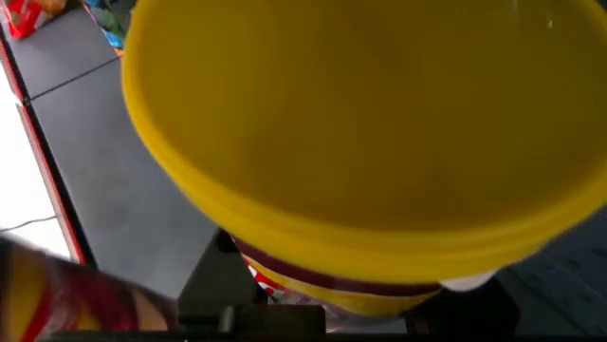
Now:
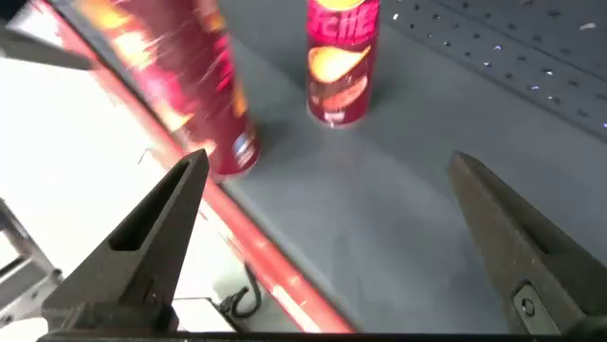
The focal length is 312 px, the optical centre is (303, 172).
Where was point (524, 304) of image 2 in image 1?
on the gripper
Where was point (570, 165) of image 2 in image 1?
out of view
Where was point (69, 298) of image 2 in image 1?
on the gripper
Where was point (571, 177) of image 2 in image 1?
out of view
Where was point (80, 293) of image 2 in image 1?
on the gripper
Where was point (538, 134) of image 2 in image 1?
out of view
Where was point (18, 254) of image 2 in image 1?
out of view
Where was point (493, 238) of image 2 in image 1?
on the gripper
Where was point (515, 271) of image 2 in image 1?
on the gripper
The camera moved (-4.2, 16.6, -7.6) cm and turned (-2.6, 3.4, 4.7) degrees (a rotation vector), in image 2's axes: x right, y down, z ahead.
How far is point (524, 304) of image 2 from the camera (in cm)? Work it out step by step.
In image 1: it moves with the camera, so can't triangulate
Estimated depth ≈ 8.0 cm
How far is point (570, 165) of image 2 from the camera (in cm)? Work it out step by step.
In image 1: out of view, so can't triangulate
Estimated depth ≈ 29.4 cm
